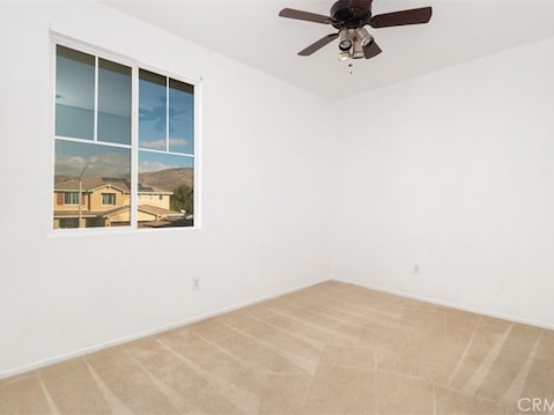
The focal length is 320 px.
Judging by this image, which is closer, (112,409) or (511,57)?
(112,409)

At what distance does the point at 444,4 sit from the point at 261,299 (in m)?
3.47

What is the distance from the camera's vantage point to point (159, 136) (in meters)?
3.22

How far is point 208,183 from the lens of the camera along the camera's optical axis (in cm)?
341

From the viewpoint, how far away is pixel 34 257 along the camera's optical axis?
241cm

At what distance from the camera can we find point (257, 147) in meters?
3.87

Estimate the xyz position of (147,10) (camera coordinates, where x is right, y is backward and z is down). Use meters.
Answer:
(-1.09, -2.77, -1.67)

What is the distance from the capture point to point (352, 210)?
4632 millimetres

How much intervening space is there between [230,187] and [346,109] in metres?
2.30

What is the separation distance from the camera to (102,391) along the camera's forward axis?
2125 mm

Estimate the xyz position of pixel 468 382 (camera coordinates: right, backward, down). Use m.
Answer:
(1.31, -2.06, 1.19)

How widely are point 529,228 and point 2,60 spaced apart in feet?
15.2

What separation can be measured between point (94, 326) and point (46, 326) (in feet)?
1.03

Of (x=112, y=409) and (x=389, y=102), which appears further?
(x=389, y=102)

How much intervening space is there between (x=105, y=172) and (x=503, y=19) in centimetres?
371

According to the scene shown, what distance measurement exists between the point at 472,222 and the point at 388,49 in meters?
2.11

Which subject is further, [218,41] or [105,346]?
[218,41]

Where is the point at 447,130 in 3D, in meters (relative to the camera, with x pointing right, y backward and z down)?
(2.02, -3.62, -0.92)

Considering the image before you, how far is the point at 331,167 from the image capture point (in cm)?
488

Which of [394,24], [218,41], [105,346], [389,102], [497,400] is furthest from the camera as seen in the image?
[389,102]

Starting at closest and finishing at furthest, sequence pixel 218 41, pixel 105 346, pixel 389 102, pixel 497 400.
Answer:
1. pixel 497 400
2. pixel 105 346
3. pixel 218 41
4. pixel 389 102

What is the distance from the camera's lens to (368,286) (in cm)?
438

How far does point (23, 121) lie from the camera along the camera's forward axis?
7.76 ft
